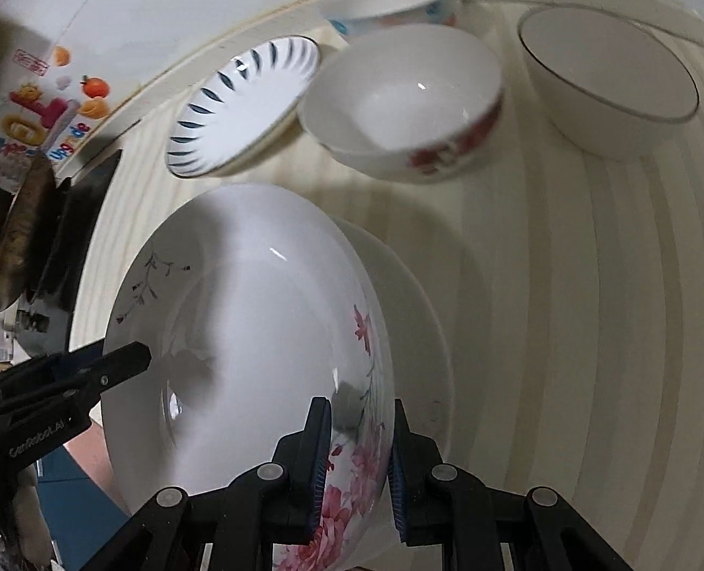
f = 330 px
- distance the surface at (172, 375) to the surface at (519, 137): 279 mm
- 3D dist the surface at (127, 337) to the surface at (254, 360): 94 mm
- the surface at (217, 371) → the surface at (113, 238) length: 348 mm
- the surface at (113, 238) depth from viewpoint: 382 mm
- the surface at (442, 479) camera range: 66 mm
